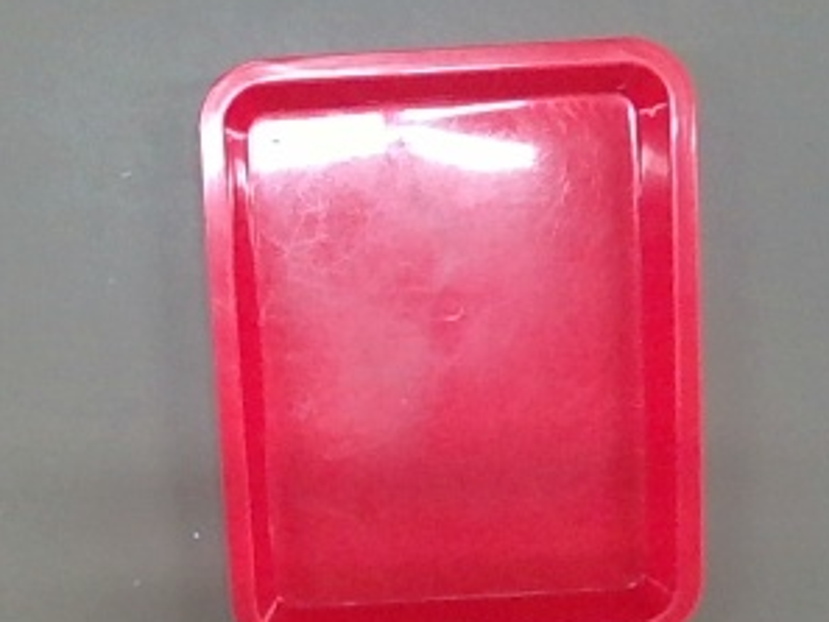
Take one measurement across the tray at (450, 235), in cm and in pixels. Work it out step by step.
Real size ≈ 26.2 cm
Opposite edges: (219, 364), (695, 338)
Size in the image = √((695 - 219)² + (364 - 338)²) = 477 px
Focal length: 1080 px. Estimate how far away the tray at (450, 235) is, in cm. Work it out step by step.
Depth = focal length × real size / size in the image = 1080 × 26.2 / 477 = 59.3 cm
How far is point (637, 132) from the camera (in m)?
0.60
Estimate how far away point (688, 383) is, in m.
0.59
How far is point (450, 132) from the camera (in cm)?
60.2
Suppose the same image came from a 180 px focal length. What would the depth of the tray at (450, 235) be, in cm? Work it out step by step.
Depth = focal length × real size / size in the image = 180 × 26.2 / 477 = 9.9 cm
